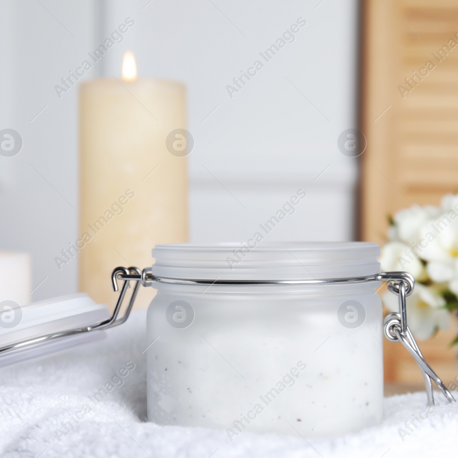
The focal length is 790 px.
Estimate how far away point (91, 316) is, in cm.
36.1
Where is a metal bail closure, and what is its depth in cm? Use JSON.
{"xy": [405, 334], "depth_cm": 35.8}
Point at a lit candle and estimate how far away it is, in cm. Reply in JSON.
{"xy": [129, 175], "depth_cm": 47.3}
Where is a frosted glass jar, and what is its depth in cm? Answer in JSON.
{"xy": [267, 339], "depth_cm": 31.8}
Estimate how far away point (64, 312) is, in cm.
35.4
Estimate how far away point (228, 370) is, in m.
0.32
